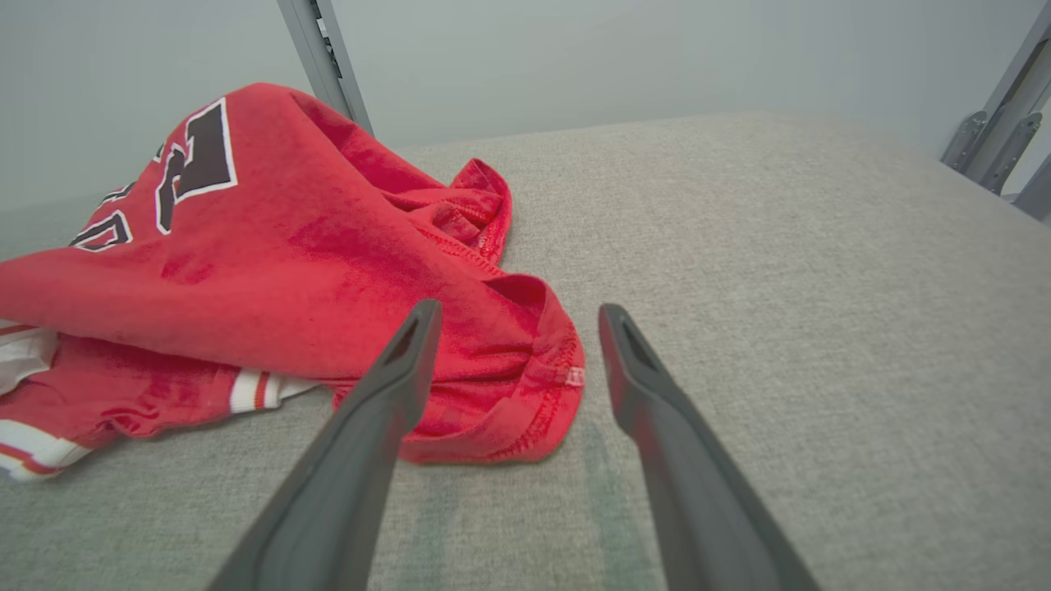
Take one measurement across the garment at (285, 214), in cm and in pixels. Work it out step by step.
Actual size ≈ 12.4 cm
Edges: (281, 87), (291, 394)
Apparent size = √((291 − 281)² + (394 − 87)²) = 307 px
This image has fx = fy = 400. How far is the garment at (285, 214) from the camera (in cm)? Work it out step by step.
Distance = focal length × actual size / apparent size = 400 × 12.4 / 307 = 16.2 cm
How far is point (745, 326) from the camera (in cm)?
16.4
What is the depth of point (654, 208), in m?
0.229
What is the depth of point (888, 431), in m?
0.130
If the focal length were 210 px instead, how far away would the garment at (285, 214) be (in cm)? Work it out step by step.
Distance = focal length × actual size / apparent size = 210 × 12.4 / 307 = 8.5 cm
